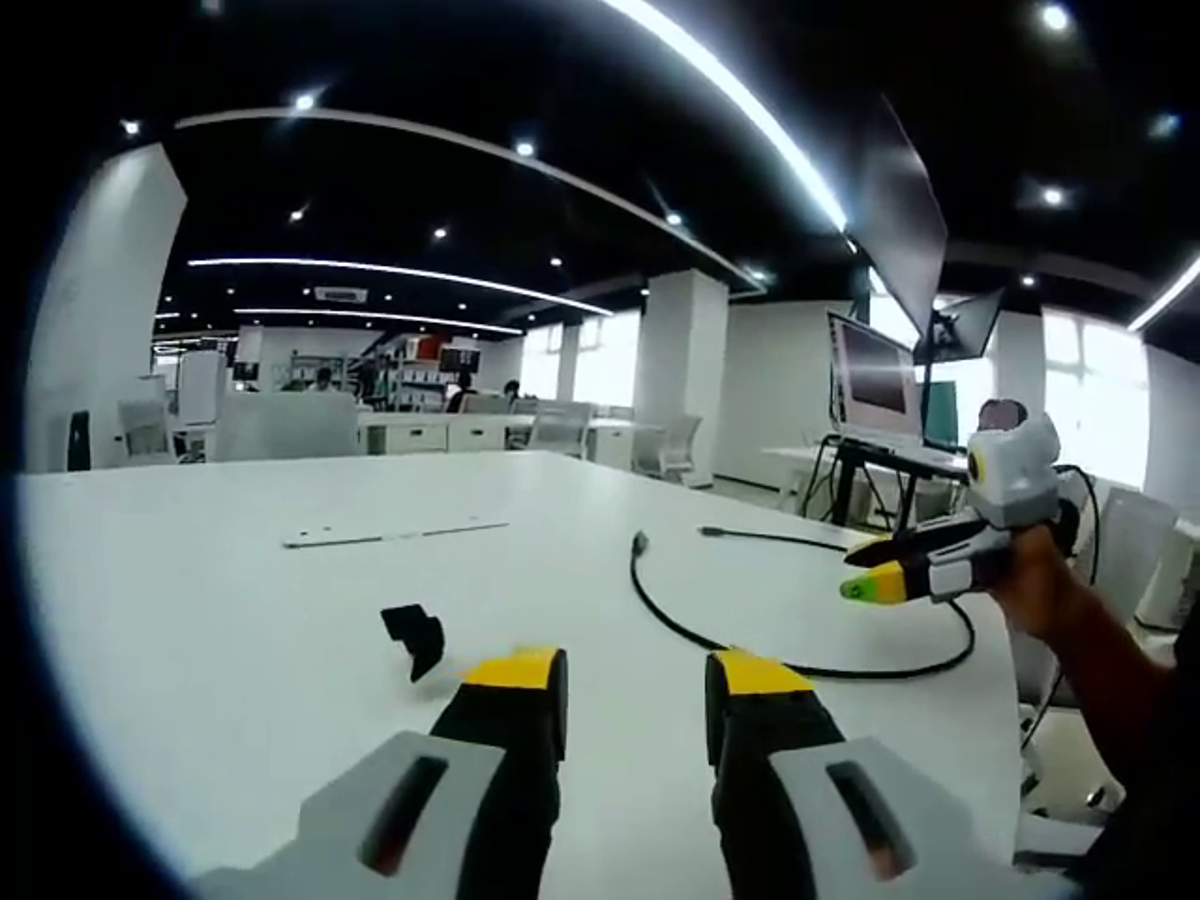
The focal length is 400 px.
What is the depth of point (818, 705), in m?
0.073
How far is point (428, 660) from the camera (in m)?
0.180
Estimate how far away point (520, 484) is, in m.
0.731
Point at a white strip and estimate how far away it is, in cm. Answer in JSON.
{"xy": [347, 314], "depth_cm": 480.9}
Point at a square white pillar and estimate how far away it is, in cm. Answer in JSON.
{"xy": [681, 345], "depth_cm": 439.4}
